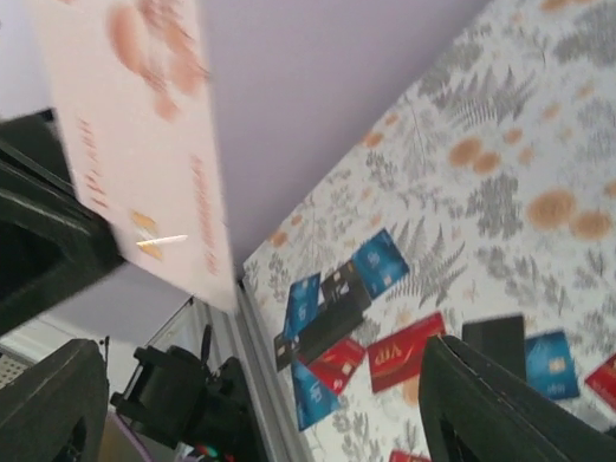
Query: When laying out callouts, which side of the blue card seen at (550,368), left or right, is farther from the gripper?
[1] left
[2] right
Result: [2] right
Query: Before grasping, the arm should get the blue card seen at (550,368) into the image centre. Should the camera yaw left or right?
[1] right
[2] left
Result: [1] right
